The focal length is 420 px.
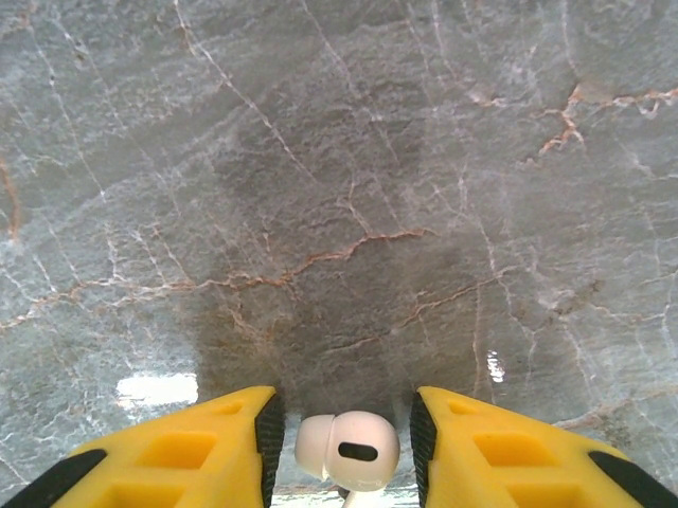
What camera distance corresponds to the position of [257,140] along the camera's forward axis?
7.7cm

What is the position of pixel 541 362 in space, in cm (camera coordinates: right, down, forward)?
(4.3, 2.5, 9.0)

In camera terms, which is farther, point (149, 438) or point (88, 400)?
point (88, 400)

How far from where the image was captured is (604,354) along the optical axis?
90 mm

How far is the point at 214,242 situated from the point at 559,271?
0.231 feet

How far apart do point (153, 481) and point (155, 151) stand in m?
0.06

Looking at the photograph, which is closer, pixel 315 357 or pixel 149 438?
pixel 149 438

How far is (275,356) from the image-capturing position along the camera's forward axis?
0.09 metres

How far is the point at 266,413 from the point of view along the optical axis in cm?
8.2

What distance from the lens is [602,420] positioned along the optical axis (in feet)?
0.31

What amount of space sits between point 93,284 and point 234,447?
0.153 ft

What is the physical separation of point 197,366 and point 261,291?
0.075ft

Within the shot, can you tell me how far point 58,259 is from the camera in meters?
0.08

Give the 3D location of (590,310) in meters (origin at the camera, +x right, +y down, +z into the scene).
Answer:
(0.052, 0.013, 0.087)

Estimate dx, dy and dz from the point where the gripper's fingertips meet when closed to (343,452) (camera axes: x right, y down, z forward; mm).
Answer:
(0, 6, -10)

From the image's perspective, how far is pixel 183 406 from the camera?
0.304 feet

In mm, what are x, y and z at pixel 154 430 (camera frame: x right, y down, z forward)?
(-32, 30, 70)

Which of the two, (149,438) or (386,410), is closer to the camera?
(149,438)

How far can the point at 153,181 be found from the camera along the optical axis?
79 millimetres

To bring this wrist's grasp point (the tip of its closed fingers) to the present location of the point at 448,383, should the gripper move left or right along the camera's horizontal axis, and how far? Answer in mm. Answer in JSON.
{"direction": "right", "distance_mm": 23}

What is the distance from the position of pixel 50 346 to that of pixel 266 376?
0.05 m

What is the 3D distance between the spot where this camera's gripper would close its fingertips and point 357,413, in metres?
0.005

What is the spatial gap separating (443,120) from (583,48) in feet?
0.09

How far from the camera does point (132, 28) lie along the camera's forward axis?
0.07 meters
